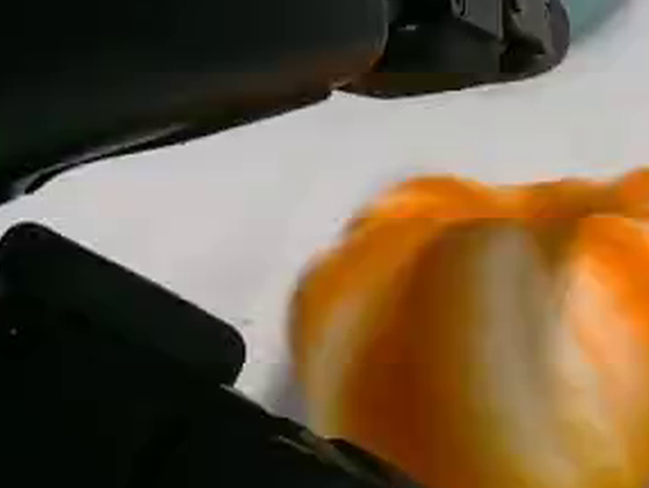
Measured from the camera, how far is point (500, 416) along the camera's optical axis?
14.4 cm

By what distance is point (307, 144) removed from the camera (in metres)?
0.308

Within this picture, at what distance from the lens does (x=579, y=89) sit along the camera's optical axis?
0.269 meters

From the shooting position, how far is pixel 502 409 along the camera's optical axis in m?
0.145

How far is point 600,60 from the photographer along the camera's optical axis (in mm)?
278

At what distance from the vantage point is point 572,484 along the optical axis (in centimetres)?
14.5

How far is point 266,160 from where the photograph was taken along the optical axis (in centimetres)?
30.9

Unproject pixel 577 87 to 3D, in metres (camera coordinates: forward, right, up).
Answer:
(0.271, 0.077, 0.048)

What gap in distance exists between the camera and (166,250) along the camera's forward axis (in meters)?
0.290

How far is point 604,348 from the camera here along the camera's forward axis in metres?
0.147

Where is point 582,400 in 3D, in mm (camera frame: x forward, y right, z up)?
(146, 43, -26)

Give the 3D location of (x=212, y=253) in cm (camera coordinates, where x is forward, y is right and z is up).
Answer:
(27.9, -3.4, -0.3)
